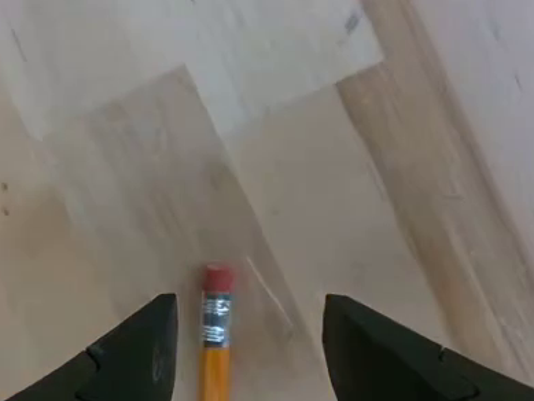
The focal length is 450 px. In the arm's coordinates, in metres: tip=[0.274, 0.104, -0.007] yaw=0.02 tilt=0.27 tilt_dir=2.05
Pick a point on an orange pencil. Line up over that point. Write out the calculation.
Orange pencil: pixel (216, 381)
Where the gripper would land: (259, 309)
Offset right in the image ≈ -0.010 m
Offset up in the image ≈ -0.019 m
Image right, in the arm's axes = (cos(yaw), sin(yaw)) = (cos(0.02), sin(0.02)) = (1.000, 0.020)
Image up, in the arm's axes = (-sin(yaw), cos(yaw)) = (-0.020, 1.000)
Move = offset right × image right + offset up × image up = -0.010 × (1.000, 0.020) + (-0.019) × (-0.020, 1.000) = (-0.010, -0.019) m
New position = tip + move = (0.274, 0.104) + (-0.010, -0.019) = (0.264, 0.085) m
Length of the move = √((-0.010)² + (-0.019)²) = 0.021 m
Lined up before moving (within 0.02 m)? 0.021 ≥ 0.02, so no
